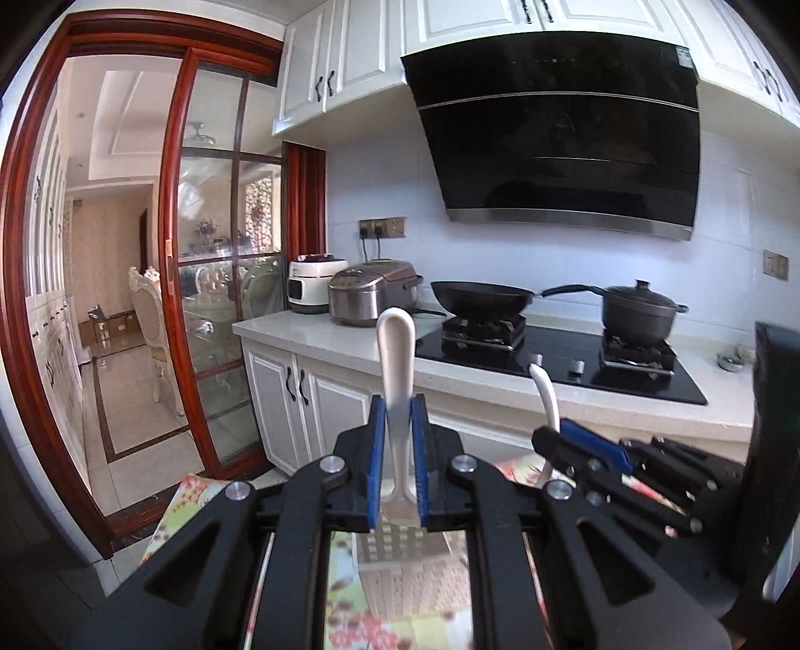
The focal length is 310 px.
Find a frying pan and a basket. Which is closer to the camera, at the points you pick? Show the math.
Frying pan: pixel (476, 301), depth ~ 78.3 cm
Basket: pixel (412, 572), depth ~ 18.7 cm
Comparison: 18.7 < 78.3
Closer: basket
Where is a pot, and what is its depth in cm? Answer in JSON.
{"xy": [637, 314], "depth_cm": 57.7}
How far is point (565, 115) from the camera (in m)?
0.623
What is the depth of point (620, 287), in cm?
65.7
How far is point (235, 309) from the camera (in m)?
1.320
